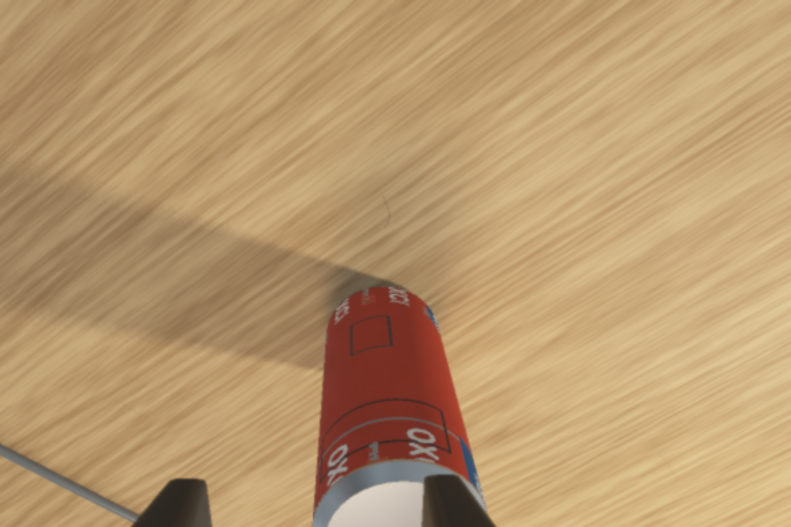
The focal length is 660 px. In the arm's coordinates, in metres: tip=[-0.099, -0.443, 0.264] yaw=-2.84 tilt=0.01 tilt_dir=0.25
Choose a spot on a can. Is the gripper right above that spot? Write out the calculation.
Can: at (383, 439)
Going straight down, the gripper lands at: (339, 168)
Gap right in the picture ≈ 0.015 m
Gap up in the picture ≈ -0.053 m
Picture right, in the arm's axes = (cos(yaw), sin(yaw)) = (cos(-2.84), sin(-2.84)) = (-0.955, -0.297)
Picture up, in the arm's axes = (-sin(yaw), cos(yaw)) = (0.297, -0.955)
Move = gap right × picture right + gap up × picture up = 0.015 × (-0.955, -0.297) + (-0.053) × (0.297, -0.955) = (-0.030, 0.046) m
Target = tip + move = (-0.099, -0.443) + (-0.030, 0.046) = (-0.129, -0.397) m
Distance to move = √((-0.030)² + 0.046²) = 0.055 m
Lined up (within 0.02 m)? 0.055 ≥ 0.02, so no
